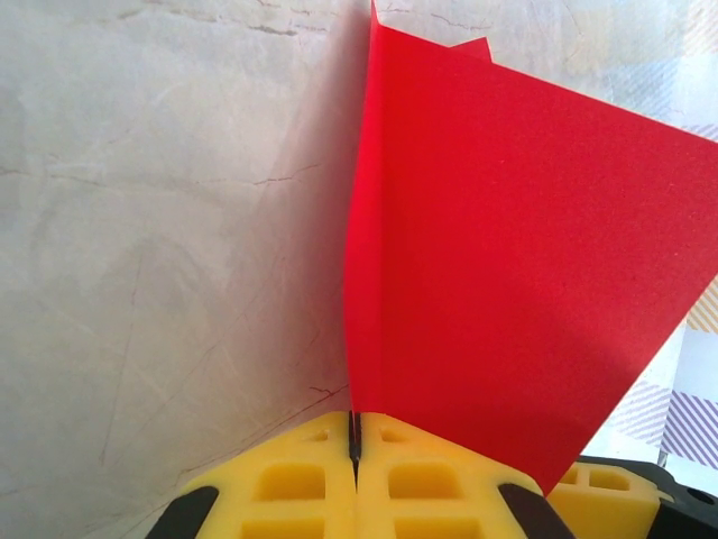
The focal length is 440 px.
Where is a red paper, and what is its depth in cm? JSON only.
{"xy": [532, 246], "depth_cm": 10.1}
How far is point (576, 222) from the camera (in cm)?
9.9
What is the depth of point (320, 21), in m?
0.088
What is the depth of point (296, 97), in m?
0.087
